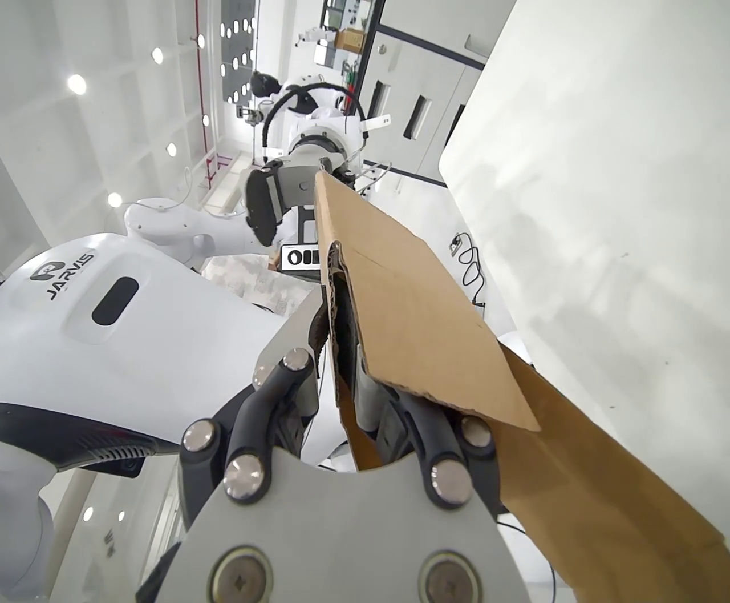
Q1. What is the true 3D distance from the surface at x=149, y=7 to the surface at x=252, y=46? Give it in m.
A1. approx. 1.77 meters

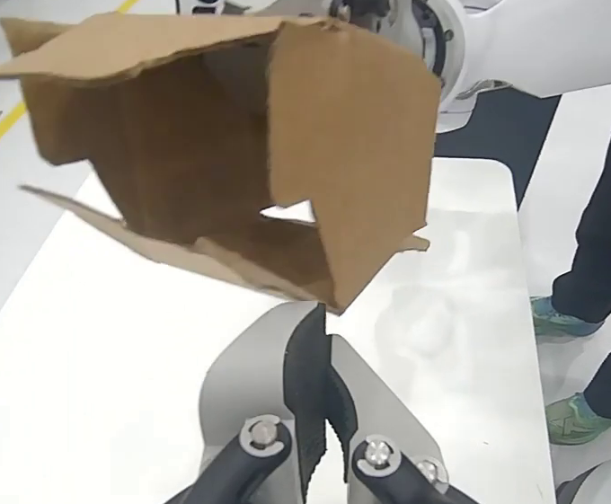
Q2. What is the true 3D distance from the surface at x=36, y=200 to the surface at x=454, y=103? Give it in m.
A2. approx. 1.85 meters

